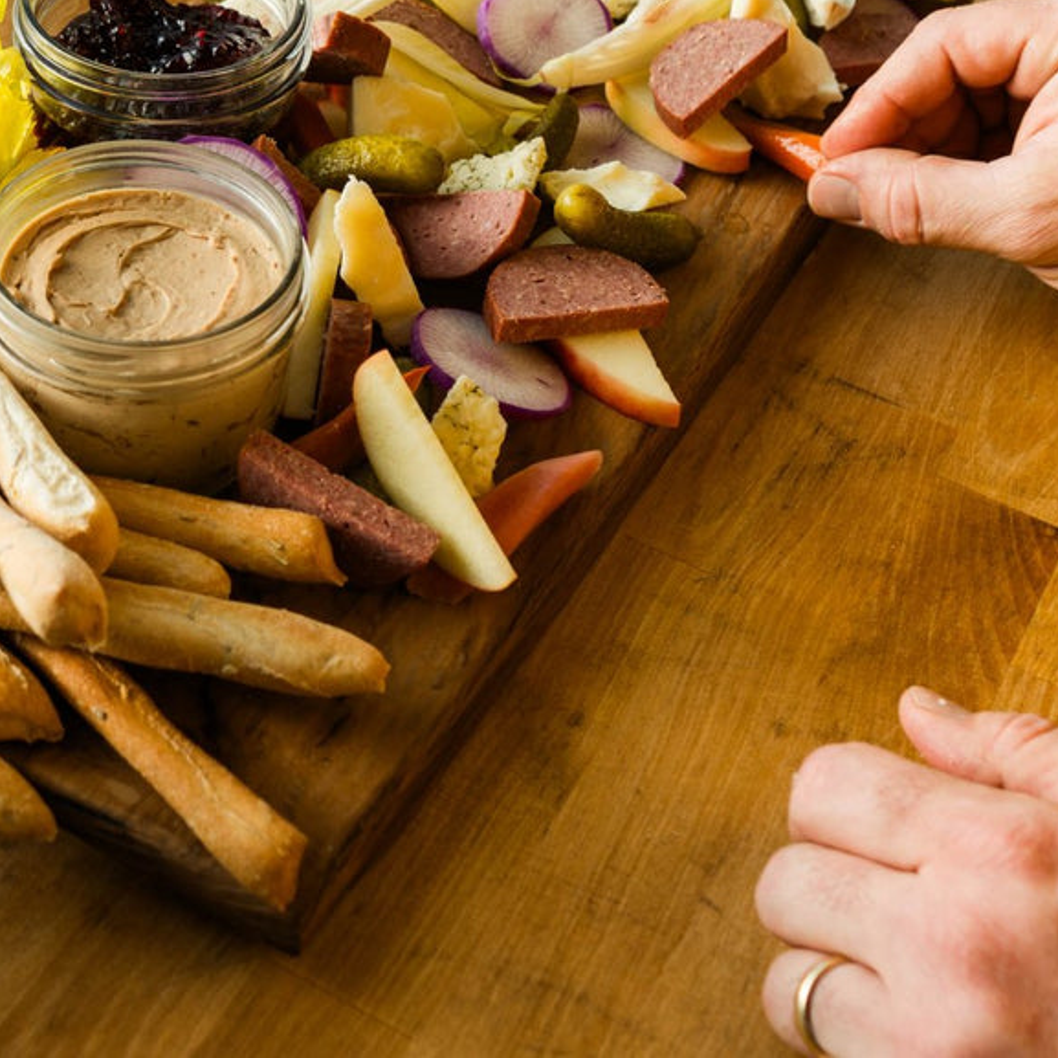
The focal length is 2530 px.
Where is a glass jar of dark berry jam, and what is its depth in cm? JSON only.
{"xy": [164, 41], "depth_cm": 69.0}
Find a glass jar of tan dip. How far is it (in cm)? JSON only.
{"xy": [143, 305], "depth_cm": 60.9}
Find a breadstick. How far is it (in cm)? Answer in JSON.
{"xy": [131, 604], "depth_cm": 57.0}
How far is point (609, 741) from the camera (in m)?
0.61
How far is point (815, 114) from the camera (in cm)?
76.4
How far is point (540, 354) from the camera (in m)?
0.68
